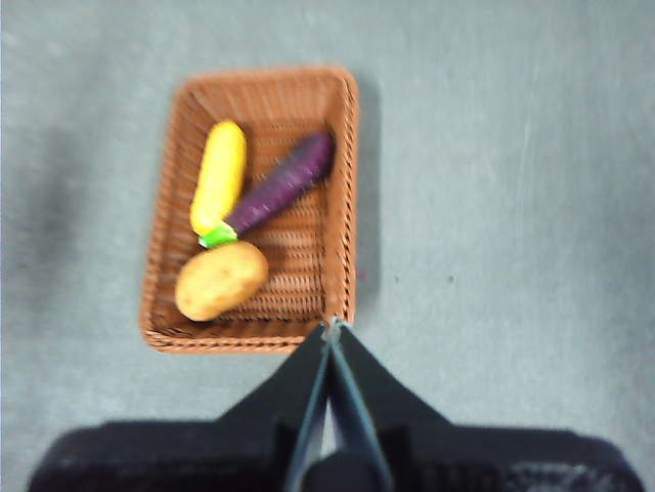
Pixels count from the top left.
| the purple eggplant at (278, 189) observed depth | 0.450 m. |
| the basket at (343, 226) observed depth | 0.423 m. |
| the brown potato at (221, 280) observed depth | 0.410 m. |
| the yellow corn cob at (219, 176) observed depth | 0.466 m. |
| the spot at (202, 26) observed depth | 0.592 m. |
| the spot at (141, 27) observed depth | 0.602 m. |
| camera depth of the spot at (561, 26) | 0.533 m. |
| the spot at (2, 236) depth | 0.522 m. |
